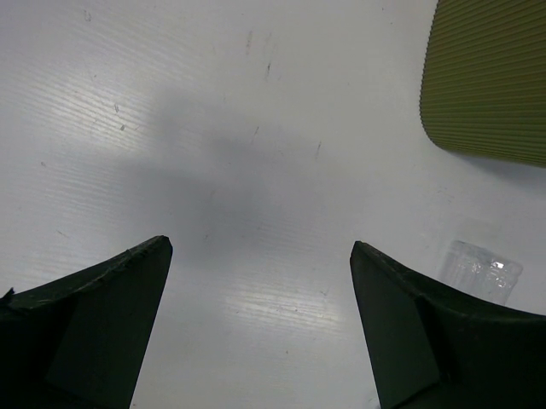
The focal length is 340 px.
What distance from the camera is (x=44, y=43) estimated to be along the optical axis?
9.29 inches

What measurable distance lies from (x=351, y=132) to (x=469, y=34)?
4.94 inches

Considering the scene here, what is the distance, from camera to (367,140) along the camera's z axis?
1.093 feet

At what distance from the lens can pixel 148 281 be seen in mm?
125

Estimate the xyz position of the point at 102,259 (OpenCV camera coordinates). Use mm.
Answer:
(-143, 44, 280)

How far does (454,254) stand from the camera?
15.98 inches

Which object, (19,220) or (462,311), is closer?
(462,311)

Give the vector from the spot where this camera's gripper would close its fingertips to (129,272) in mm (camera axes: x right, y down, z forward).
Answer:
(-40, 4, -42)

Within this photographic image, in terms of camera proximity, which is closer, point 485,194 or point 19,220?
point 19,220

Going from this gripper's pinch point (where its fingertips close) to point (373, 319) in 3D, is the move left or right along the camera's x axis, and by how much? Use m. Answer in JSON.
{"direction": "right", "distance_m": 0.041}

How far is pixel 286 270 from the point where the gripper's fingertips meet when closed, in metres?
0.20

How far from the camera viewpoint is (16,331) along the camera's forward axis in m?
0.06

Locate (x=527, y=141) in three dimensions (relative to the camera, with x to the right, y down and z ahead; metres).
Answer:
(0.195, -0.051, 0.253)

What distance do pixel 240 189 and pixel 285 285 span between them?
111 mm

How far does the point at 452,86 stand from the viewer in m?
0.30

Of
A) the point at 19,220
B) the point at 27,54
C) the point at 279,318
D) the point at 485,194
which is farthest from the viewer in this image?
the point at 485,194

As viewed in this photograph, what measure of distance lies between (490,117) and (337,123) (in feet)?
0.41

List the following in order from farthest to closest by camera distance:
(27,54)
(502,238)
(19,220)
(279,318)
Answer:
(502,238) → (279,318) → (19,220) → (27,54)

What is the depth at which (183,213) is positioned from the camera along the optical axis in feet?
0.96

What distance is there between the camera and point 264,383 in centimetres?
36.1

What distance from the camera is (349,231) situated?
0.35 metres

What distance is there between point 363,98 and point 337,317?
0.23 meters

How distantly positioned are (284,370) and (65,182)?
0.28m

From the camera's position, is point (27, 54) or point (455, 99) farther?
point (455, 99)

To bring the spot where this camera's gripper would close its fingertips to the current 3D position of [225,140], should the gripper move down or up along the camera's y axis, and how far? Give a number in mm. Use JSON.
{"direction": "up", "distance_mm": 75}

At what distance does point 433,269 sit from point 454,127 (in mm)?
176

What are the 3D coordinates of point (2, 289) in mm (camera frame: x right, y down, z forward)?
(-214, 64, 261)
